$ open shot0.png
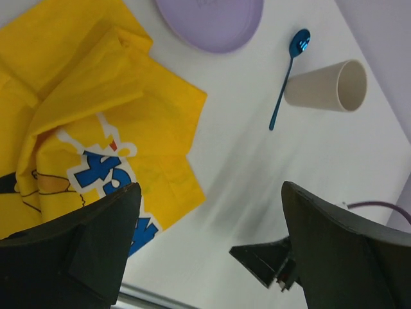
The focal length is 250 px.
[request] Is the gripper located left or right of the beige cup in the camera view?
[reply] Left.
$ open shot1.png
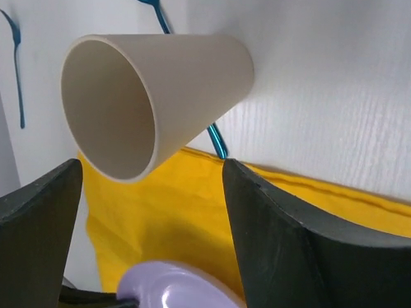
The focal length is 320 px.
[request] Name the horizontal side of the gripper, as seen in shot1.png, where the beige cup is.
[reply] Left.
